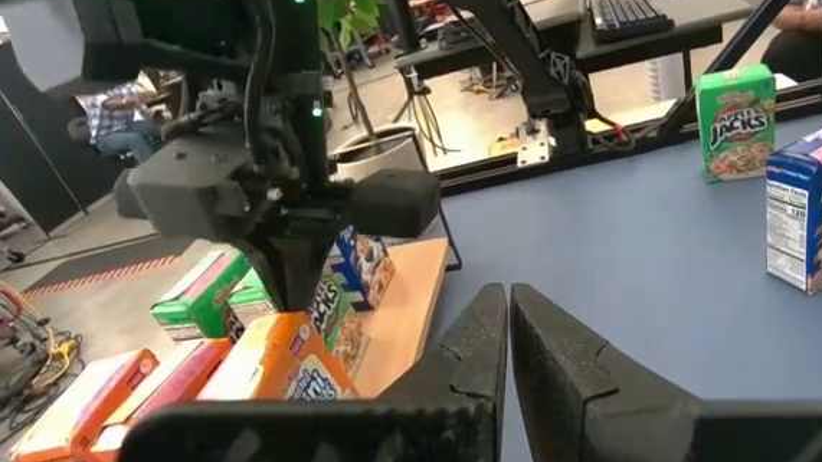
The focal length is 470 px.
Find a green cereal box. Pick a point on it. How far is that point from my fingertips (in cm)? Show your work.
Where the fingertips would meet: at (507, 303), depth: about 11.0 cm
Green cereal box: at (737, 92), depth: about 49.9 cm
Forward = object depth - fingertip depth = 49.9 - 11.0 = 38.9 cm
Right of the fingertips: about 28.4 cm
Down from the fingertips: about -15.8 cm
Straight-line distance = sqrt(forward^2 + right^2 + down^2) = sqrt(38.9^2 + 28.4^2 + (-15.8)^2) = 50.7 cm
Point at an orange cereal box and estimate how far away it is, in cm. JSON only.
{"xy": [279, 366], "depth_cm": 26.5}
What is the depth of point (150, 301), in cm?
258.8
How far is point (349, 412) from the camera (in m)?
0.035
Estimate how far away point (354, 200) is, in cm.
24.4
